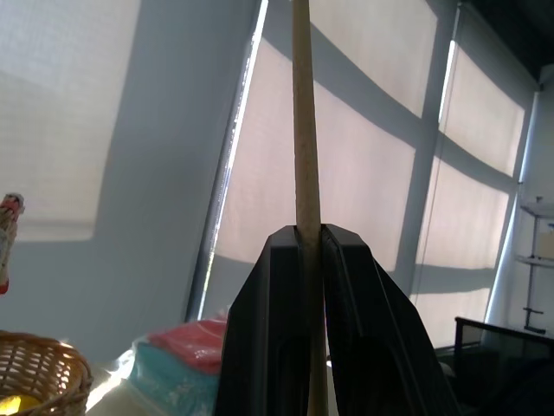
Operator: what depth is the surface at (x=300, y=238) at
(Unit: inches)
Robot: approx. 3.6in
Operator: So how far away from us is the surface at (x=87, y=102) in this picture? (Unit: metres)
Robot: approx. 0.724m
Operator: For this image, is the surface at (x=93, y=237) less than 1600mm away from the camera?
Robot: yes
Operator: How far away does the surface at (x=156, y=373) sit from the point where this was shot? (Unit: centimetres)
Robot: approx. 44.9cm
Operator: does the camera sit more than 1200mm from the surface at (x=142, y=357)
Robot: no
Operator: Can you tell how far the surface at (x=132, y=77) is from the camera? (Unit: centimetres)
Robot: approx. 77.8cm
